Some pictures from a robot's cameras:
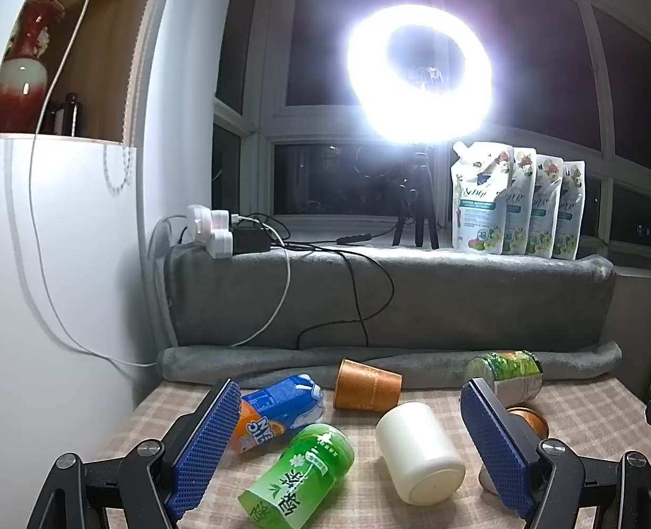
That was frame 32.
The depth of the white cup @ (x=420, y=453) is 247 millimetres.
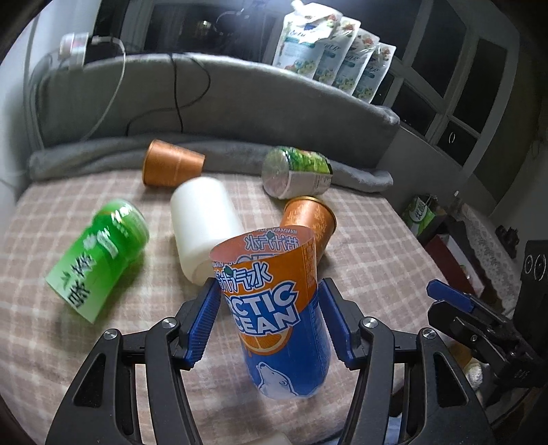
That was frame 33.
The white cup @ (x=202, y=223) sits 182 millimetres from the camera.
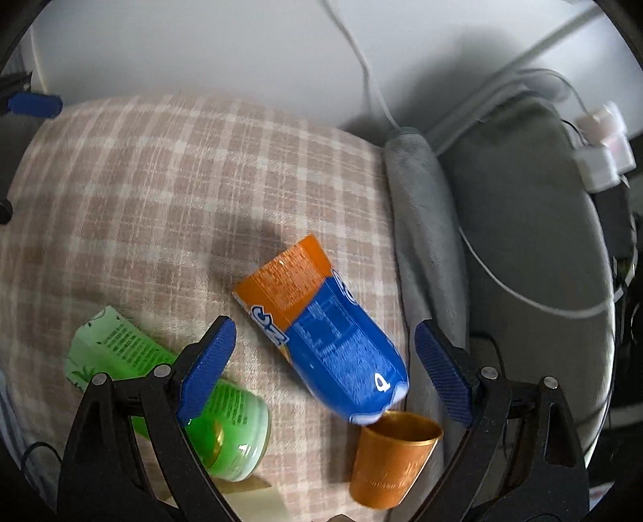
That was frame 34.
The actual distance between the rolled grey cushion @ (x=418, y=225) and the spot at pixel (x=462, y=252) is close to 57 millimetres.
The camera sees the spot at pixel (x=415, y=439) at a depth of 152 millimetres.
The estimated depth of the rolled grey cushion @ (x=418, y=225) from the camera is 223 millimetres.
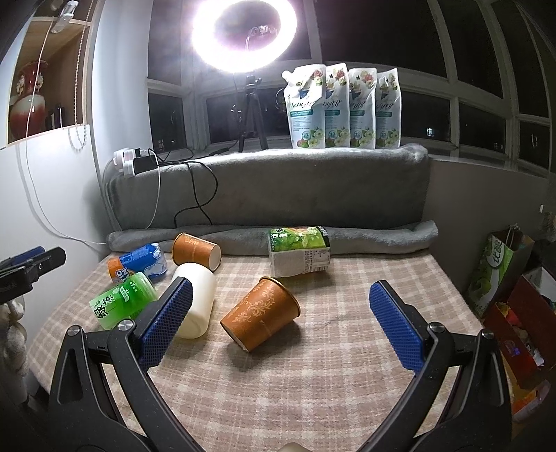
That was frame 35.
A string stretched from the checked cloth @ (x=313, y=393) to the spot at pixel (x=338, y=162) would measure 376 millimetres.
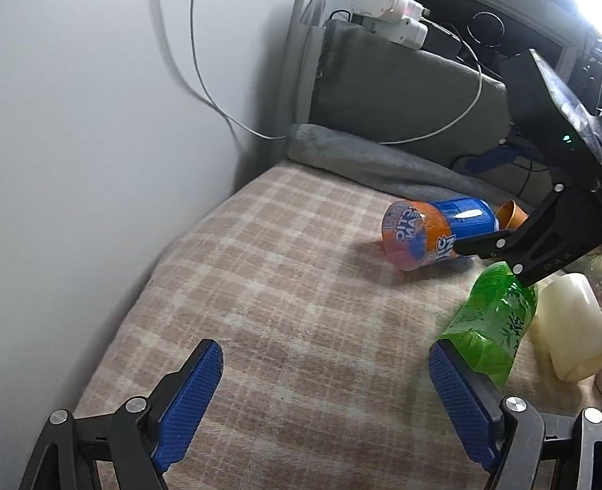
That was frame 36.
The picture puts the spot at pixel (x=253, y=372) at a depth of 182 millimetres.
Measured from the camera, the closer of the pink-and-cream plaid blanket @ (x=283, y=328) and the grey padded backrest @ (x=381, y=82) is the pink-and-cream plaid blanket.
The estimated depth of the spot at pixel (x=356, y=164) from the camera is 375 millimetres.
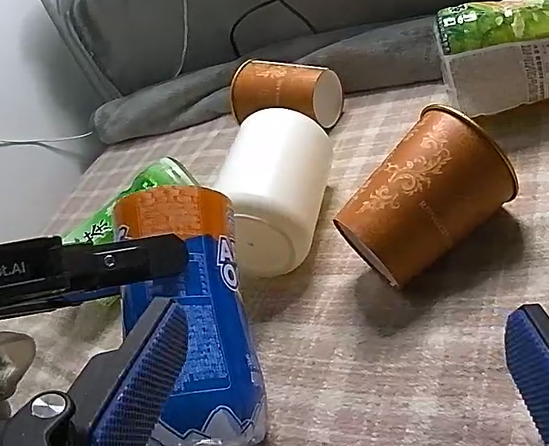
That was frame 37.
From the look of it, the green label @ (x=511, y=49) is 272 millimetres from the camera.
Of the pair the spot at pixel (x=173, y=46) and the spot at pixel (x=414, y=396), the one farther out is the spot at pixel (x=173, y=46).
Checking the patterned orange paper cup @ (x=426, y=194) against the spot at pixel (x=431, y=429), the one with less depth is the spot at pixel (x=431, y=429).
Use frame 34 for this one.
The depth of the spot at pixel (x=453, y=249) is 217 millimetres.
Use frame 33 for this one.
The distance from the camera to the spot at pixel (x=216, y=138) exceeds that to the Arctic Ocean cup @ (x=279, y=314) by 260 millimetres.
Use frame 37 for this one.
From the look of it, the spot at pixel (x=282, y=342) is 271 millimetres from the camera.
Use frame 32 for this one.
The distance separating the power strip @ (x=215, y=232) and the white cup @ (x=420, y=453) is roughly 404 millimetres.
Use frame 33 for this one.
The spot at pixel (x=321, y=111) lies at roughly 365 millimetres from the camera.
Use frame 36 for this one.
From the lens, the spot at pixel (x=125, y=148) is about 200 millimetres away.
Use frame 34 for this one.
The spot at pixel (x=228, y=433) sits 93 millimetres from the camera.
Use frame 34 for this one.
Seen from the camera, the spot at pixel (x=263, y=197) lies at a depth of 199 millimetres.
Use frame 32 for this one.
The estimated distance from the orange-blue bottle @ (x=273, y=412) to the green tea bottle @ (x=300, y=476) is 110 millimetres.
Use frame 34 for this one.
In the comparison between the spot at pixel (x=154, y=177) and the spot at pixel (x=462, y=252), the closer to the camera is the spot at pixel (x=154, y=177).
